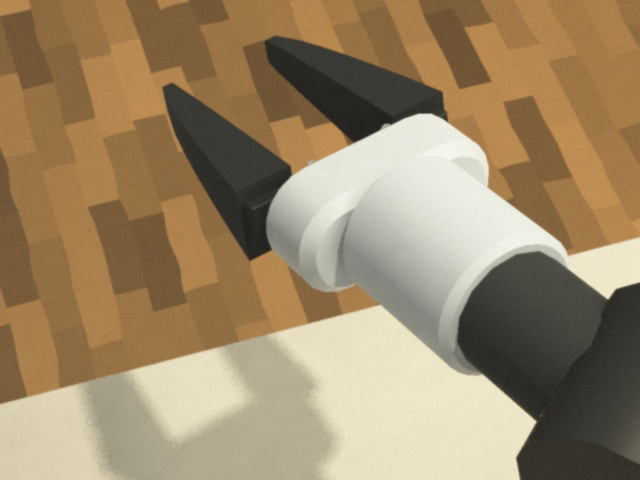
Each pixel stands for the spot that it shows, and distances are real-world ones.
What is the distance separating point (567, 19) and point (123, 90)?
0.509 meters

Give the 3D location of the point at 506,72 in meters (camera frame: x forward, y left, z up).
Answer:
(1.856, -0.207, 0.186)

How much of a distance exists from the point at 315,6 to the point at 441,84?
7.26 inches

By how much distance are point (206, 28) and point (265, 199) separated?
1296 mm

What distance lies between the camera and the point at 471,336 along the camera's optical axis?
56.3 cm

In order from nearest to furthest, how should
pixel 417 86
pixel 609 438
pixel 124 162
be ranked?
1. pixel 609 438
2. pixel 417 86
3. pixel 124 162

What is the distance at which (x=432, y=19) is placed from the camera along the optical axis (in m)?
1.905

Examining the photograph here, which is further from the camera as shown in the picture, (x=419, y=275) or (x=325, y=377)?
(x=325, y=377)

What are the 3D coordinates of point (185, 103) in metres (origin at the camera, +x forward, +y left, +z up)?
(0.688, 0.055, 0.056)

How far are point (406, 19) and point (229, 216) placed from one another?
1.286m

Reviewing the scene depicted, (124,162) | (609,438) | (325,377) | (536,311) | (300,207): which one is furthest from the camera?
(124,162)

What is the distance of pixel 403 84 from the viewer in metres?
0.668

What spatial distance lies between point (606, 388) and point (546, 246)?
8.0 centimetres

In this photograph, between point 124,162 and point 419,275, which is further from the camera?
point 124,162

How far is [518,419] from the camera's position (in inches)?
31.88

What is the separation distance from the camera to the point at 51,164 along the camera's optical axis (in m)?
1.783

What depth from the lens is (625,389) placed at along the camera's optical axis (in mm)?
504

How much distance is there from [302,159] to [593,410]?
1293 millimetres

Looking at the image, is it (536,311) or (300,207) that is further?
(300,207)

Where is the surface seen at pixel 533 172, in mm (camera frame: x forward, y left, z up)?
(1771, -226, 71)

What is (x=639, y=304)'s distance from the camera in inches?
20.76

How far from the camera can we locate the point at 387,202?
59.4 centimetres

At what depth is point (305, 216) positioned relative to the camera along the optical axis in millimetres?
607
